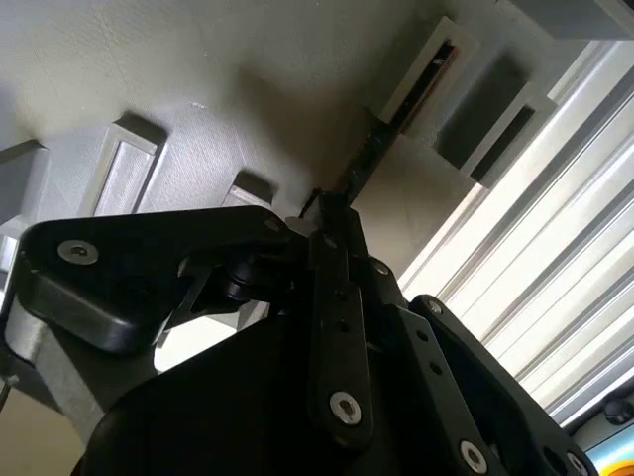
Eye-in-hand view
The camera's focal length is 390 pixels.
3D dist the spot at pixel <439, 68> to the spot at pixel <256, 216> (m) = 0.074
3D dist the spot at pixel <296, 207> to the spot at pixel <519, 187> (m) = 0.101
3D dist the spot at pixel <152, 126> to the spot at pixel <353, 279> (m) = 0.096
more distant: the spot at pixel <263, 297> or the spot at pixel <519, 187> = spot at pixel <519, 187>
closer: the spot at pixel <439, 68> or the spot at pixel <152, 126> = spot at pixel <439, 68>
the spot at pixel <353, 279> range from camera (m) = 0.113
the spot at pixel <296, 207> camera depth (m) = 0.165
the spot at pixel <256, 216> camera depth (m) = 0.114
